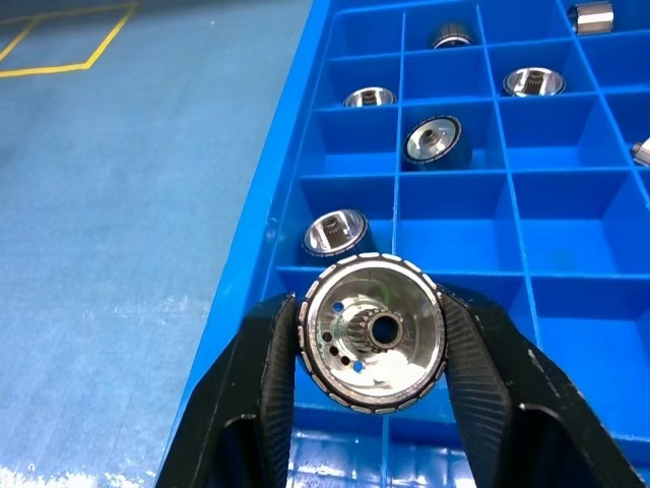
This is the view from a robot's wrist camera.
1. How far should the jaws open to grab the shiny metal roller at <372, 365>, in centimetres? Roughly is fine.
Roughly 3cm
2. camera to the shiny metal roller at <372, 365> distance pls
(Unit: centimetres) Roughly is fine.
Roughly 10cm
